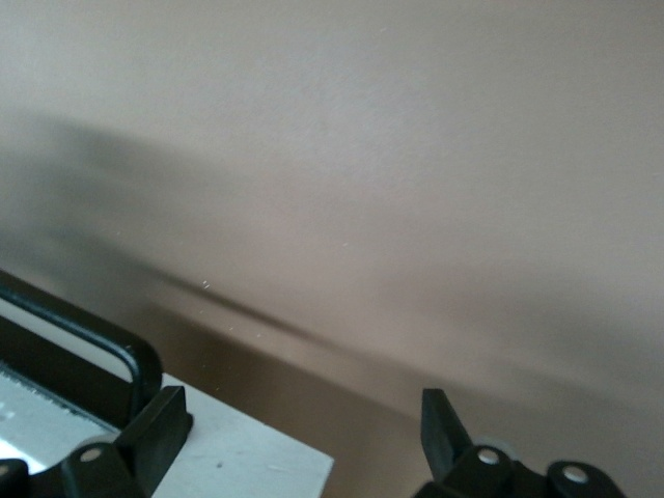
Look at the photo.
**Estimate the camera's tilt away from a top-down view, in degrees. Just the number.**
18

